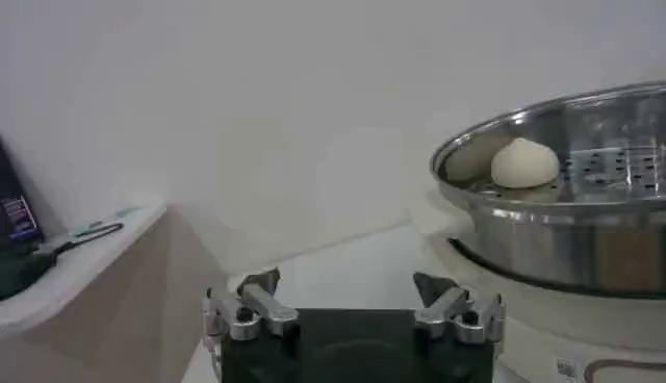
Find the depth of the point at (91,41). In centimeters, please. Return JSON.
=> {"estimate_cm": 64}
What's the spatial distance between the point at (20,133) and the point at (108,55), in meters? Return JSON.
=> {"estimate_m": 0.27}
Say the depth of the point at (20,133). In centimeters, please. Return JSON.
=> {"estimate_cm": 71}
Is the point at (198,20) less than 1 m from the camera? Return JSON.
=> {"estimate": true}
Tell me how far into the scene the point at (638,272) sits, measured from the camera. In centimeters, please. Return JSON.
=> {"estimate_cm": 22}
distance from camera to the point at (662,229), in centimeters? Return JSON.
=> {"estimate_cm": 20}
